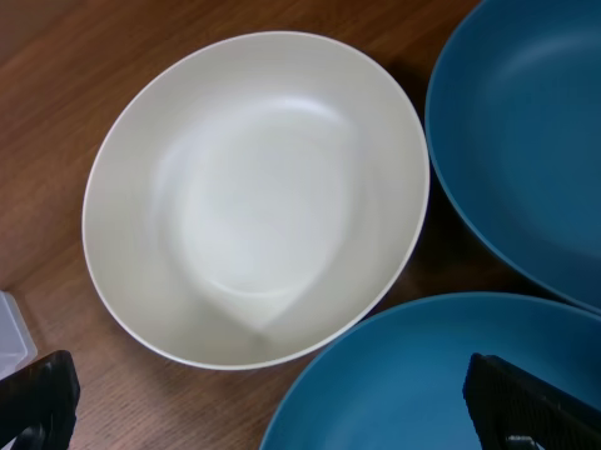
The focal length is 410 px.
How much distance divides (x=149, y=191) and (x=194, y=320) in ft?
0.32

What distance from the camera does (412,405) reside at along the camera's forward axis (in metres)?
0.21

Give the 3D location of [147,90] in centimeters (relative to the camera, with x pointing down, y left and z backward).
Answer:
(-9.0, 10.3, -26.5)

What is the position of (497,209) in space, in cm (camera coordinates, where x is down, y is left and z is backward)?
(-0.9, -10.9, -22.9)

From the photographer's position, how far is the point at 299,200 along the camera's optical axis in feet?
0.87

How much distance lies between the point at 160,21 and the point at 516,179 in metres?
0.32

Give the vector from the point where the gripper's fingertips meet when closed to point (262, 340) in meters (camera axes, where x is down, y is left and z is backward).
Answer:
(0.031, 0.017, -0.134)

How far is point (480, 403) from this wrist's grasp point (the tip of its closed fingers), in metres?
0.04

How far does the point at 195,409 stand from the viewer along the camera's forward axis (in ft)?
0.78

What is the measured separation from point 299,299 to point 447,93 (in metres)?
0.14

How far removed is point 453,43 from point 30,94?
36.3 cm

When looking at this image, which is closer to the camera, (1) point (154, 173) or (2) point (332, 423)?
(2) point (332, 423)

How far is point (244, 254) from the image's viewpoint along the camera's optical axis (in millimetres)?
261

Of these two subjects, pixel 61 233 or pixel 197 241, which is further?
pixel 61 233

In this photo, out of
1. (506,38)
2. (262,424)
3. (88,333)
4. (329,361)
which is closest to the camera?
(329,361)

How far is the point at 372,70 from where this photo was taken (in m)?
0.24

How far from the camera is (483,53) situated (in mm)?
243

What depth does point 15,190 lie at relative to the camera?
0.33 meters

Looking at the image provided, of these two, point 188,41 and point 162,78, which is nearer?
point 162,78

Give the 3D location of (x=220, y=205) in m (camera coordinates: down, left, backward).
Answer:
(-0.013, 0.055, -0.276)

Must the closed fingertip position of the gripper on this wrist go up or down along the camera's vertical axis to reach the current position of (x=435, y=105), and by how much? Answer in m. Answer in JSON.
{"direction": "up", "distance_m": 0.098}

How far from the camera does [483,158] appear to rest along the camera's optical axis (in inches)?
9.61

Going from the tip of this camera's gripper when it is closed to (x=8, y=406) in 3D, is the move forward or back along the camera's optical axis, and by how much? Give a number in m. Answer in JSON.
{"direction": "back", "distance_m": 0.027}

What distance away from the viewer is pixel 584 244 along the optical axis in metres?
0.22

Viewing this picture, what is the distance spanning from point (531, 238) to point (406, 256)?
0.09 metres

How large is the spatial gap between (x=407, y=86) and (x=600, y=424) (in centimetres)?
24.9

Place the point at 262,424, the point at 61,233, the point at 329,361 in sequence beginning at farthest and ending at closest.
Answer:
the point at 61,233
the point at 262,424
the point at 329,361
